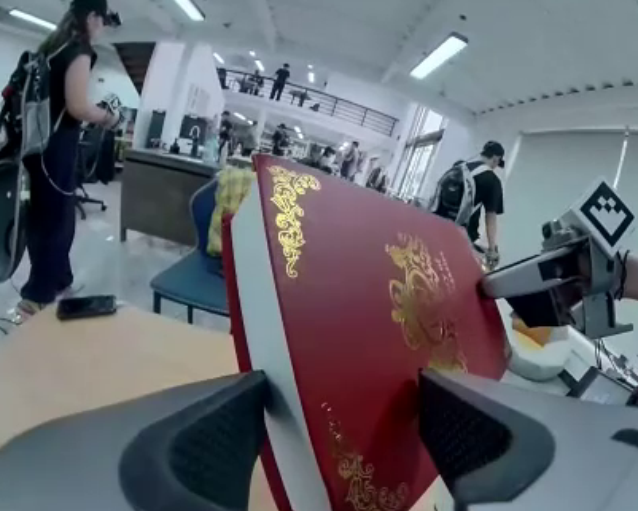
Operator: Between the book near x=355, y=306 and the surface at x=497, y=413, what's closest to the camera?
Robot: The surface at x=497, y=413
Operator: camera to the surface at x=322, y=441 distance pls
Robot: Approx. 6.4 centimeters
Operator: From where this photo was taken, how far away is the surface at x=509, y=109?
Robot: Approx. 274.3 centimeters
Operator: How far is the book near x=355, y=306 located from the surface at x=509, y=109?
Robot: Approx. 458.8 centimeters
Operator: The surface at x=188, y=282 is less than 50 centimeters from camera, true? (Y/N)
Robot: N
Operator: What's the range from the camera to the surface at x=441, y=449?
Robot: Approx. 6.4 centimeters
